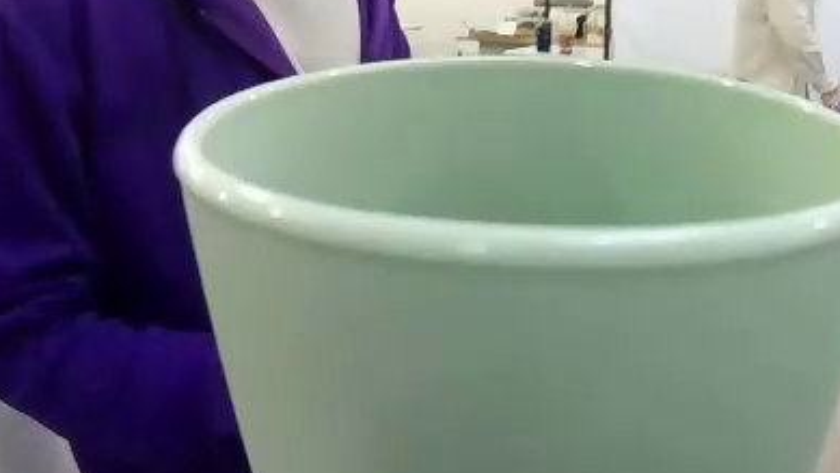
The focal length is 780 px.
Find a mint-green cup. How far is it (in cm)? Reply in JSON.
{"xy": [538, 303], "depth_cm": 5.4}
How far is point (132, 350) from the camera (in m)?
0.496
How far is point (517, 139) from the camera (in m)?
0.115
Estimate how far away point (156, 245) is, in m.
0.498
